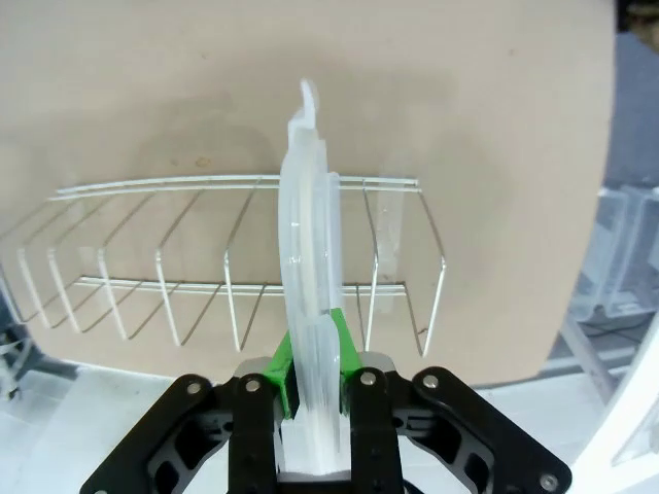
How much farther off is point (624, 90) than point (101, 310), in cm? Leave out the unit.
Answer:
61.8
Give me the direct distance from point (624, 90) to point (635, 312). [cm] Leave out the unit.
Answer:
105.2
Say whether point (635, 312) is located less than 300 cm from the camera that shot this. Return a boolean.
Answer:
True
